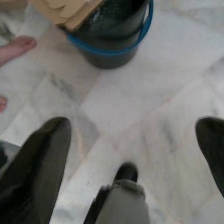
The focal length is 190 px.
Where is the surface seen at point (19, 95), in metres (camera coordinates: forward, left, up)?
(0.742, 0.368, 0.066)

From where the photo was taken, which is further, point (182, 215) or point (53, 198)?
point (182, 215)

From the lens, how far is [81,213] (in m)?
0.630

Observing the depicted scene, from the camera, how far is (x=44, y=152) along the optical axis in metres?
0.065

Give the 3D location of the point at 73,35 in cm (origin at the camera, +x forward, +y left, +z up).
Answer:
(45.1, 9.3, 18.4)

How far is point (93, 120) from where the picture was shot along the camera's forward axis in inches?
26.66

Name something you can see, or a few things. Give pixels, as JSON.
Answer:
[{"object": "black bin", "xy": [111, 34]}]

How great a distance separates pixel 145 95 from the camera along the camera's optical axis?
2.181 ft

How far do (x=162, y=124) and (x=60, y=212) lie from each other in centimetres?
45.9

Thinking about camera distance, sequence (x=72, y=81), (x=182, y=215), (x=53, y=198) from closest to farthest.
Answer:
1. (x=53, y=198)
2. (x=182, y=215)
3. (x=72, y=81)

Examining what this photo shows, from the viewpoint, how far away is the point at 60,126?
85 mm

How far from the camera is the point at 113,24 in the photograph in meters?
0.590

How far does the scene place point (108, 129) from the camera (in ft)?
2.177

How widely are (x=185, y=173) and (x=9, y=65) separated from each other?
2.599ft

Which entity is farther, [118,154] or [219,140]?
[118,154]

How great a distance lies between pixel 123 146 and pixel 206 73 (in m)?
0.379

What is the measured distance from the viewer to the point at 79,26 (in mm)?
450

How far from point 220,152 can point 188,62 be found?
0.651 metres
